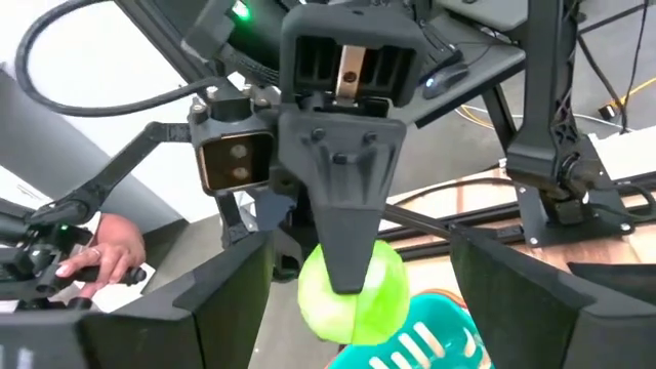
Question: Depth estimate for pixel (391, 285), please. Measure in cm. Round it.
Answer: That's 14cm.

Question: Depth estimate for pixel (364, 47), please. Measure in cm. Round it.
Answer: That's 14cm.

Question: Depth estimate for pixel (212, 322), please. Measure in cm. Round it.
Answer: That's 7cm.

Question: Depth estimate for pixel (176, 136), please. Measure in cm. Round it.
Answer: That's 55cm.

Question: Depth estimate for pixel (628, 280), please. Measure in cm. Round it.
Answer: That's 38cm.

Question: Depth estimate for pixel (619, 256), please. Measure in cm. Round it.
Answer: That's 42cm.

